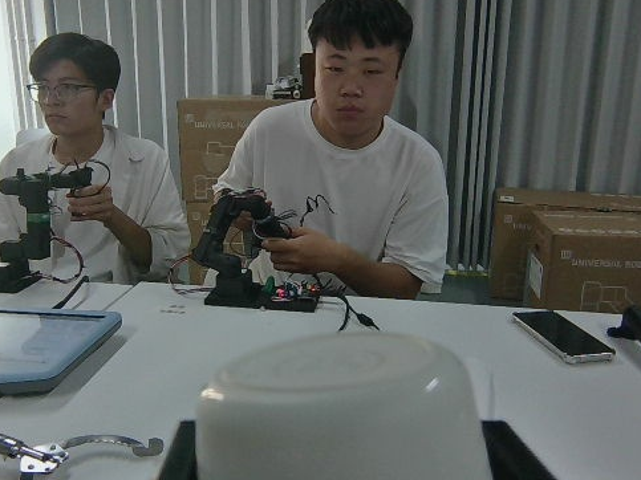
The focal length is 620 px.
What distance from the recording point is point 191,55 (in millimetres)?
3229

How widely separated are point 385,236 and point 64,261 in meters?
0.706

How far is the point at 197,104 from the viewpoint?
284.8 centimetres

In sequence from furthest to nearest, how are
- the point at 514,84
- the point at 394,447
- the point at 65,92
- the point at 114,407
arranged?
the point at 514,84 → the point at 65,92 → the point at 114,407 → the point at 394,447

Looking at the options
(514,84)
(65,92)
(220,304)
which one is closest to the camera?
(220,304)

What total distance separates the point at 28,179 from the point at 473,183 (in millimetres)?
2550

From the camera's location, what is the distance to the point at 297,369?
12.6cm

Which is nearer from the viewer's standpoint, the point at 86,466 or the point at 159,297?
the point at 86,466

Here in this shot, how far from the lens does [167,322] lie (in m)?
1.012

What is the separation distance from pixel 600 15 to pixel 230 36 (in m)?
1.821

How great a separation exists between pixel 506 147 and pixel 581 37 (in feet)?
2.057

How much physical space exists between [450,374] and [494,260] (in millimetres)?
3080

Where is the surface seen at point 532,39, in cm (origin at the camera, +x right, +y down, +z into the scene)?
(104.4, -99.1, 306.0)

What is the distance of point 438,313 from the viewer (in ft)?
3.487

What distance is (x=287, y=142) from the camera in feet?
4.560

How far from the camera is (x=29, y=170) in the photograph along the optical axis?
4.771 feet

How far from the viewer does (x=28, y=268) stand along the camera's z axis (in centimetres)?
118.5

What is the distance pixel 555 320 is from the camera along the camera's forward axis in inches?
40.23

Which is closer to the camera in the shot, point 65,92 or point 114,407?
point 114,407

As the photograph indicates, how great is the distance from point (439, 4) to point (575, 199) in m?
1.161

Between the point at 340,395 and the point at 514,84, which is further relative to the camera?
the point at 514,84

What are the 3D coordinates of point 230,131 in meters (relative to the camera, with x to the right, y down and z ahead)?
(-0.423, -0.507, 2.867)

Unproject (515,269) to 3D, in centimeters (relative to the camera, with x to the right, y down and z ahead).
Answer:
(94.0, 14.4, 302.7)
